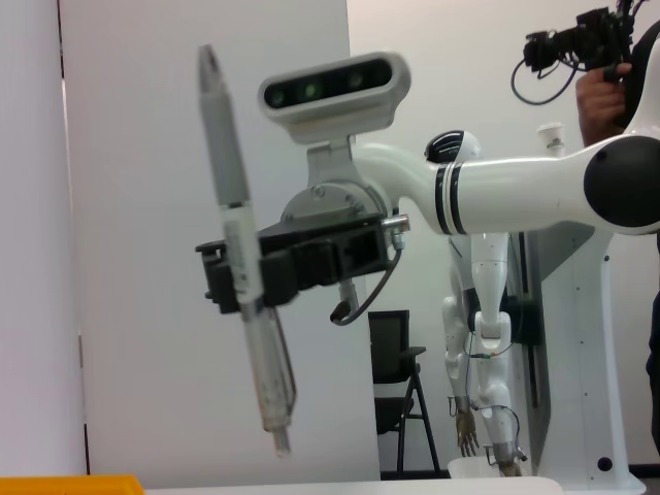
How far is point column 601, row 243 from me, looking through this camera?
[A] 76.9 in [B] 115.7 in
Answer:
[A]
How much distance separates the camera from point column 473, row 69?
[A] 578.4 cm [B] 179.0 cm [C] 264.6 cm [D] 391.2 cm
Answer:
[C]
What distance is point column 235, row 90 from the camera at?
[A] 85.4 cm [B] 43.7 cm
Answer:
[A]
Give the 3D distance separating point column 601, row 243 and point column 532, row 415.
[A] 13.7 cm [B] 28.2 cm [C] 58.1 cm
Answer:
[C]
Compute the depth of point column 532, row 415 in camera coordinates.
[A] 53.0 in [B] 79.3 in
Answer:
[B]
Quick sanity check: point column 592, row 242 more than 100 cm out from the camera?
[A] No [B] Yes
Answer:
[B]
